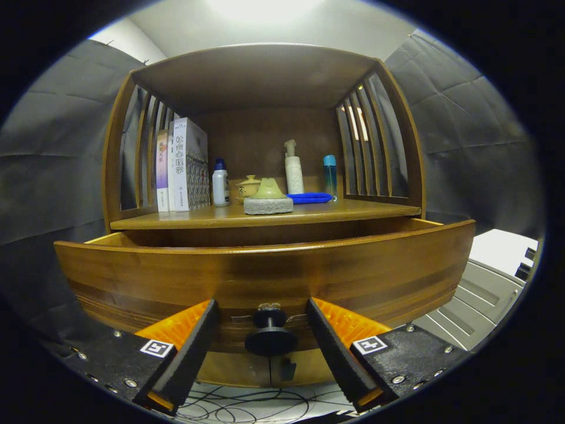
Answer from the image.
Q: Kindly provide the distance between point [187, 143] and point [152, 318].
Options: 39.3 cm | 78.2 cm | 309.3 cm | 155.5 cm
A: 39.3 cm
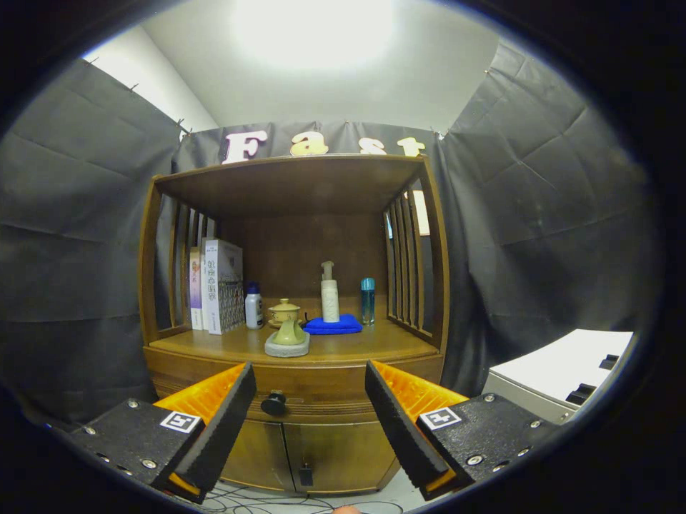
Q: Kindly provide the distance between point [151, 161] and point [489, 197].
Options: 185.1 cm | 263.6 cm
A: 185.1 cm
